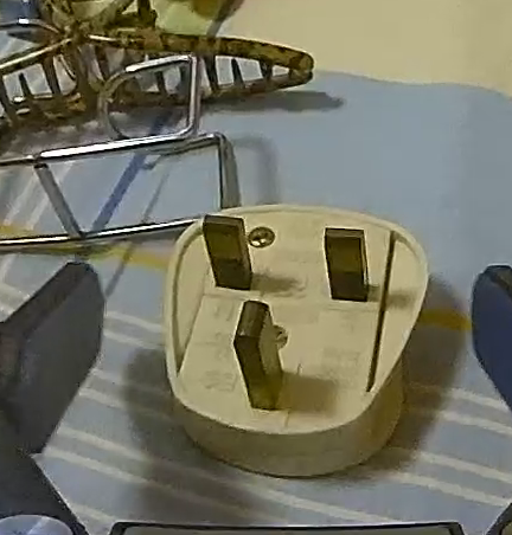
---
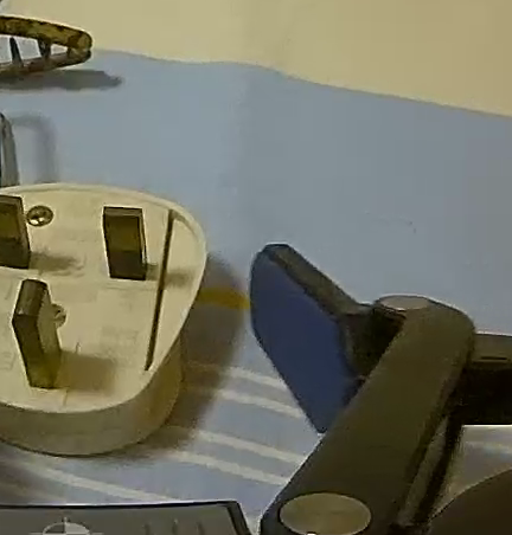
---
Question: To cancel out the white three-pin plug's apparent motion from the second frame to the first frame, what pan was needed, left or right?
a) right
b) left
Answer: a

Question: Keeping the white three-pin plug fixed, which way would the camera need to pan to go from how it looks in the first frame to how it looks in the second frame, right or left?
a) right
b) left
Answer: a

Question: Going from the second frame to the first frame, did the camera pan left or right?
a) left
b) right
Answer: a

